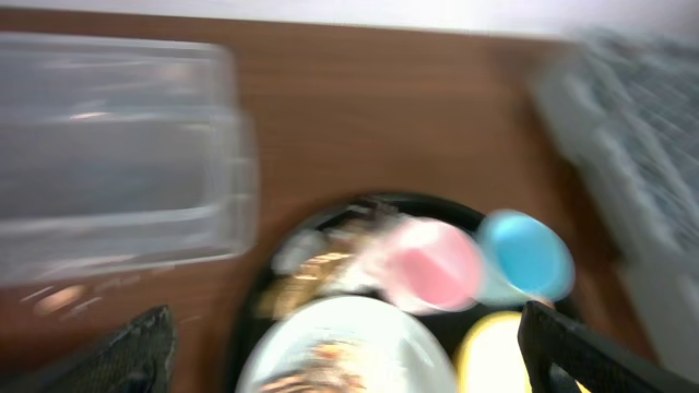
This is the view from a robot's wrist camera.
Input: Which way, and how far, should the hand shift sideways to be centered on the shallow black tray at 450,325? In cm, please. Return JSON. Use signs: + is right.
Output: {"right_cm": 10.1}
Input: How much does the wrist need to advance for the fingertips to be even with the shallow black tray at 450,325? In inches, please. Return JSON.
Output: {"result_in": 7.6}
